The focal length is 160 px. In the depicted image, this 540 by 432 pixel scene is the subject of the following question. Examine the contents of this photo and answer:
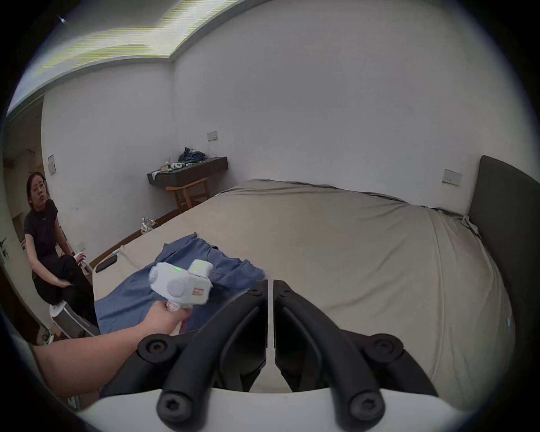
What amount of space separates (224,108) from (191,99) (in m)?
0.61

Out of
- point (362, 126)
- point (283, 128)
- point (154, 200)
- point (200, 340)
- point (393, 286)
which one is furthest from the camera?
point (154, 200)

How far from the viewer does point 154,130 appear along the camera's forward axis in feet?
5.03

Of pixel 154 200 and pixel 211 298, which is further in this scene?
pixel 154 200

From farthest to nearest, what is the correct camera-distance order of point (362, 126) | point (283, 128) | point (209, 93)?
1. point (209, 93)
2. point (283, 128)
3. point (362, 126)

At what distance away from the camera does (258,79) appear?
1.00 metres

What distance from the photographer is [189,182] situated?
4.238 ft

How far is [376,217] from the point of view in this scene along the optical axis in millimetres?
729

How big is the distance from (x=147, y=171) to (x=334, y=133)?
2155 mm

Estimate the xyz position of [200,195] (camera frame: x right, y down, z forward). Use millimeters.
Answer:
(-742, -220, 1605)

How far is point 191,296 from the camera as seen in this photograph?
9.90 inches

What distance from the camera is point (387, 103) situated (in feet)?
2.18

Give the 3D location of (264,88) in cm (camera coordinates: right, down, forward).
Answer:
(-4.6, -103.8, 102.8)

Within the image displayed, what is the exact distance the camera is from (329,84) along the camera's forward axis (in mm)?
794

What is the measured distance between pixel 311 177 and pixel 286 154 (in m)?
0.28

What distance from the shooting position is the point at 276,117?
1.12m

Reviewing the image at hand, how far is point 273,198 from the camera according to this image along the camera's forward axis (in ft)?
3.48

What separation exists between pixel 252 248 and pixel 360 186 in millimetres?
905

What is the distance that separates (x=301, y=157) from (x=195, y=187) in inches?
42.13

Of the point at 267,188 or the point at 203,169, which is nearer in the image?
the point at 267,188

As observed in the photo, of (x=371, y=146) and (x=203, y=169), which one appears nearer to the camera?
(x=371, y=146)

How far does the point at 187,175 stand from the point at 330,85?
1.33 metres

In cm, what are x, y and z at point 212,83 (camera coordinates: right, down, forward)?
(-59.7, -137.3, 120.8)
